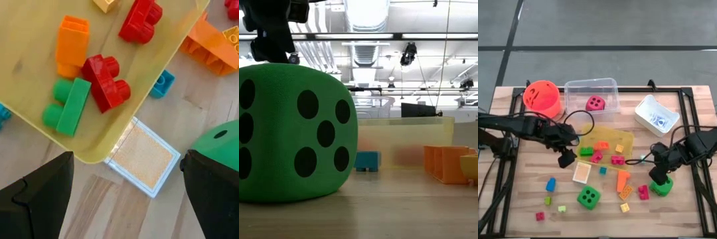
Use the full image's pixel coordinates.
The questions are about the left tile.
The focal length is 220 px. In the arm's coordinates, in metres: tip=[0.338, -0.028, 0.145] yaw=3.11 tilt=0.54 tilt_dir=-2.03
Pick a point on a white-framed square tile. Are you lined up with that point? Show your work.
White-framed square tile: pixel (143, 156)
Where the gripper would land: (86, 155)
Error right in the image ≈ 0.068 m
Error up in the image ≈ -0.002 m
Image right, in the arm's axes = (cos(yaw), sin(yaw)) = (cos(3.11), sin(3.11)) = (-1.000, 0.032)
Image up, in the arm's axes = (-sin(yaw), cos(yaw)) = (-0.032, -1.000)
Move = error right × image right + error up × image up = 0.068 × (-1.000, 0.032) + (-0.002) × (-0.032, -1.000) = (-0.068, 0.004) m
Target = tip + move = (0.338, -0.028) + (-0.068, 0.004) = (0.270, -0.024) m
Distance to move = √((-0.068)² + 0.004²) = 0.068 m
Lined up (within 0.02 m)? 0.068 ≥ 0.02, so no
